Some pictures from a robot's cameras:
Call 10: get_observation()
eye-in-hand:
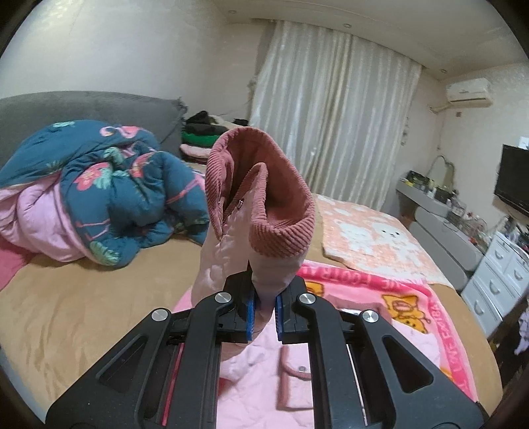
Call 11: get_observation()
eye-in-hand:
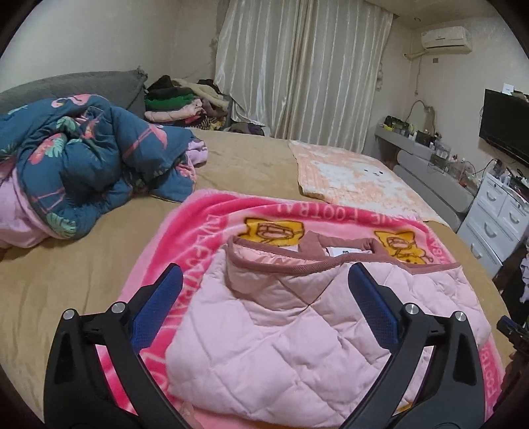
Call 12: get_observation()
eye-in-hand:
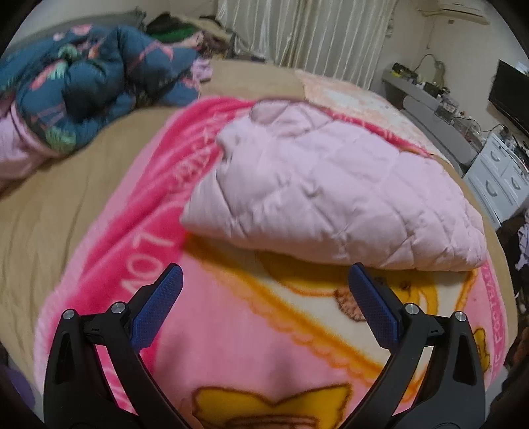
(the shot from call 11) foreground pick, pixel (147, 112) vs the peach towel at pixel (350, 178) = the peach towel at pixel (350, 178)
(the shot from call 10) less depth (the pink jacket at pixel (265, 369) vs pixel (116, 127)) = the pink jacket at pixel (265, 369)
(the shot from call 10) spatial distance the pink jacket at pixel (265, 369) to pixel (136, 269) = 48.3 centimeters
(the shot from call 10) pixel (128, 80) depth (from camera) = 114.1 centimeters
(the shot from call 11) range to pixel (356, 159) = 134.1 centimeters
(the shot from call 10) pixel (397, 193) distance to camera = 252.4 centimeters
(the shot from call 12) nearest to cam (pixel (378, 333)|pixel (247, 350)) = pixel (378, 333)
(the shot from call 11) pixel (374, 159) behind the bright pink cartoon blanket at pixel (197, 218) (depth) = 93.4 centimeters
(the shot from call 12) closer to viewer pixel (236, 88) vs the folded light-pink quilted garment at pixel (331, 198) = the folded light-pink quilted garment at pixel (331, 198)
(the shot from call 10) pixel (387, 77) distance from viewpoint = 194.7 centimeters
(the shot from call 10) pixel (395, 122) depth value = 214.4 centimeters
